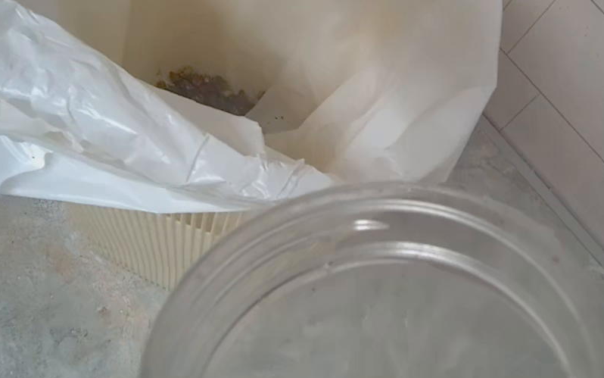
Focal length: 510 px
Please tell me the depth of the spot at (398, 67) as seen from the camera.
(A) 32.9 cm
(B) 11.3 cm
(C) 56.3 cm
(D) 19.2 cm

(A)

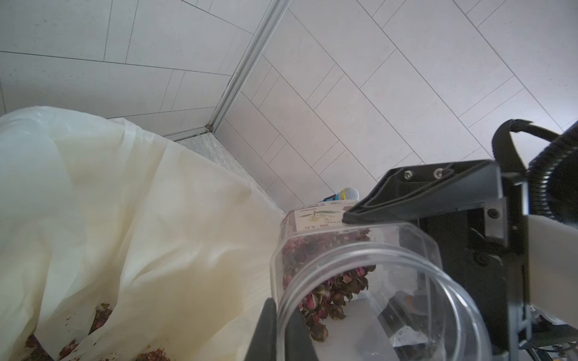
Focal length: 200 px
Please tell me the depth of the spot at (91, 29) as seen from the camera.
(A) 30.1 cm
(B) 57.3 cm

(A)

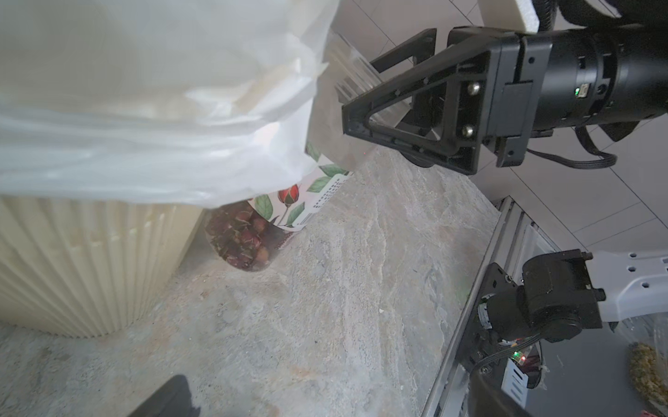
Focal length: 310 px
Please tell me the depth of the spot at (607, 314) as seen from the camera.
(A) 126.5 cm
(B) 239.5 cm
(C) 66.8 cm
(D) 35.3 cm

(D)

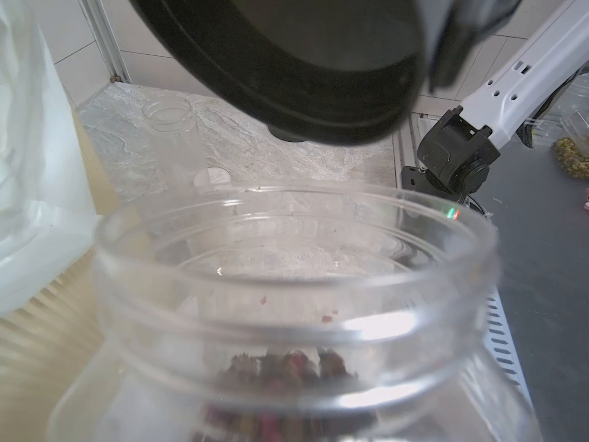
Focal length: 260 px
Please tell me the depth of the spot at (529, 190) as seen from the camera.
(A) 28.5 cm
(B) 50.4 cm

(B)

